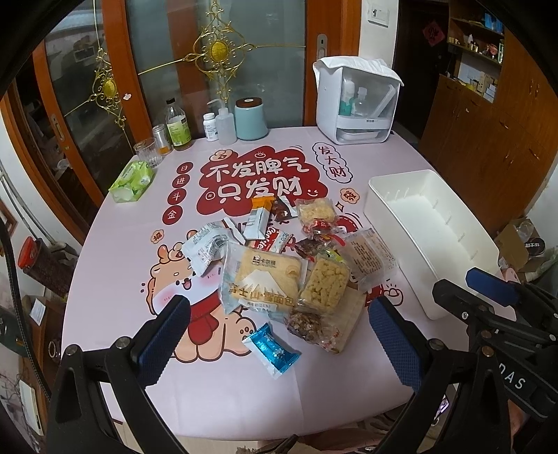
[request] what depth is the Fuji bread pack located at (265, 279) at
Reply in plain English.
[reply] 33.8 cm, roughly.
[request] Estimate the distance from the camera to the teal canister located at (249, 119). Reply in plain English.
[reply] I'd estimate 61.6 cm.
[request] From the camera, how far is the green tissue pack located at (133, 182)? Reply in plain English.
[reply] Around 51.9 cm.
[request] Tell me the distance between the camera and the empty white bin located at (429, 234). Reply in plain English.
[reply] Looks like 42.4 cm.
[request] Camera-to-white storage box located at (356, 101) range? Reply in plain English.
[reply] It's 55.0 cm away.
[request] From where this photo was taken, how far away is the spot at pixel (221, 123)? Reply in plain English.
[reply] The camera is 61.0 cm from the spot at pixel (221, 123).
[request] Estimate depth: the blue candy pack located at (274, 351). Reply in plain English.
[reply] I'd say 28.0 cm.
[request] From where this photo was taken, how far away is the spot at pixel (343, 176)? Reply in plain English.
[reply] It's 55.1 cm away.
